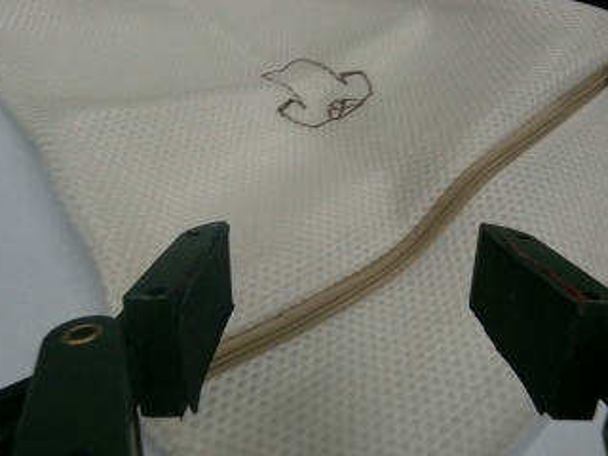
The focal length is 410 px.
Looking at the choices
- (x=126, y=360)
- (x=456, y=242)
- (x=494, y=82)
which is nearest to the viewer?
(x=126, y=360)

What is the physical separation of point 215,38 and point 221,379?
23.8 cm

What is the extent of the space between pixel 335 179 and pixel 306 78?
9.5cm

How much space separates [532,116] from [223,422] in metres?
0.197

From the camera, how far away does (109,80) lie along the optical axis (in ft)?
0.792

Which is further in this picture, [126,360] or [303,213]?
[303,213]

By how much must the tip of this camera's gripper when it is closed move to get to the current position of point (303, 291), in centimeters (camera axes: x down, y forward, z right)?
(1.7, 4.7, -1.3)

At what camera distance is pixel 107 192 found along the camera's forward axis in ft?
0.604

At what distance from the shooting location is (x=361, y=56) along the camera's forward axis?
0.289m

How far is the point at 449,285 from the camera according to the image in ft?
0.546

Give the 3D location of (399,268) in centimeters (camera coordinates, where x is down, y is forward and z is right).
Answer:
(1.7, 17.3, 4.1)

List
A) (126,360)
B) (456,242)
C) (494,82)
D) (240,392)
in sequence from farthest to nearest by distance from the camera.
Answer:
(494,82), (456,242), (240,392), (126,360)

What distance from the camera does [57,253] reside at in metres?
0.166

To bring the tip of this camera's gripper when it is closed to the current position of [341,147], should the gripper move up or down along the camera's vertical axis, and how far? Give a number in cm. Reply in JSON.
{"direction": "up", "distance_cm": 5.2}

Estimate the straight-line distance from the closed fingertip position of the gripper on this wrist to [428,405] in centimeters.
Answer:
6.7

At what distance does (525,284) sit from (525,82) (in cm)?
17.3

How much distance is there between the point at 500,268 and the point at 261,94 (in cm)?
19.5

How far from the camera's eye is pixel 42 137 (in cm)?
19.7

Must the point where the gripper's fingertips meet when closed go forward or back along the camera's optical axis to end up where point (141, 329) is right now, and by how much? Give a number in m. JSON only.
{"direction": "back", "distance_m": 0.044}

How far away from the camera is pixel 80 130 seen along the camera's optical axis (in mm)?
204

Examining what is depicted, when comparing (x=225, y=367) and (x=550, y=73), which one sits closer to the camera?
(x=225, y=367)

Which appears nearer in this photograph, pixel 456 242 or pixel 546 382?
pixel 546 382

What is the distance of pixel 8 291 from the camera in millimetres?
154

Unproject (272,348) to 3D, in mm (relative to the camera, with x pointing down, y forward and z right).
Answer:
(43, 149, -11)

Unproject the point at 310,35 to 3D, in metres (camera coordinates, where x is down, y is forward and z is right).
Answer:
(-0.144, 0.306, 0.005)

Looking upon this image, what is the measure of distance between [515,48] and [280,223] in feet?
0.571

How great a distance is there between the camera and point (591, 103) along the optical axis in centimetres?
21.5
